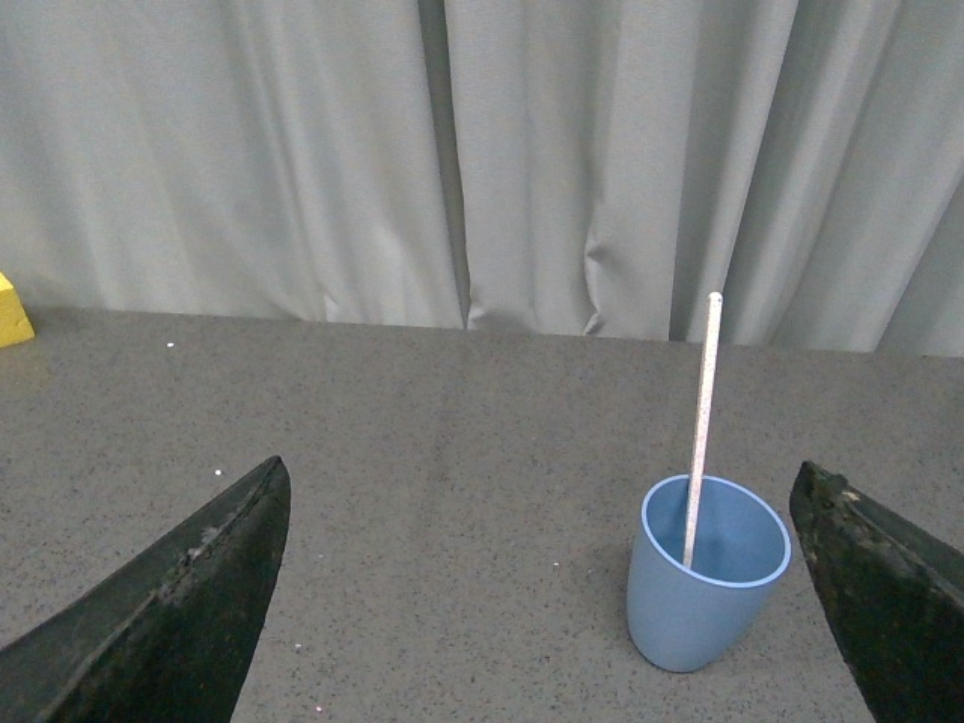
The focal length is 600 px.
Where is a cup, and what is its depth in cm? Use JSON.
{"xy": [687, 616], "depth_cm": 31.9}
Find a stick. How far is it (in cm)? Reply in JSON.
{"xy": [711, 335], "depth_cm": 31.1}
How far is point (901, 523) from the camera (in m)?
0.08
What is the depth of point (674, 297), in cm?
68.3
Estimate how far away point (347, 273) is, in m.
0.65
